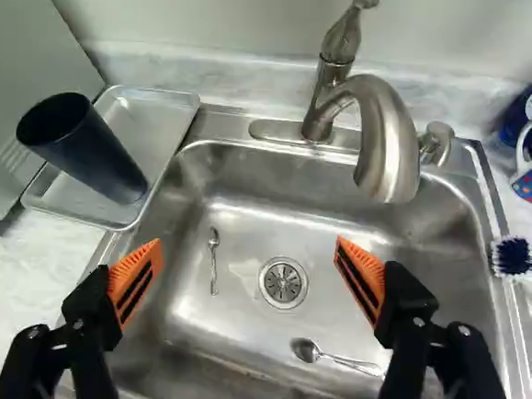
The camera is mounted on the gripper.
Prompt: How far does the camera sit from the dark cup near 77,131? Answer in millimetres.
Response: Approximately 241 mm

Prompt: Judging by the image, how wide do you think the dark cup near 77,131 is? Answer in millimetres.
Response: Approximately 81 mm

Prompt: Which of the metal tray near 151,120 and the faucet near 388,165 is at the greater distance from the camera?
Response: The metal tray

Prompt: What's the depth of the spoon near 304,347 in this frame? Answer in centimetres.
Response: Approximately 44.9 cm

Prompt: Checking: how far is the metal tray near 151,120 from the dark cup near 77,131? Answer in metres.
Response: Approximately 0.259 m

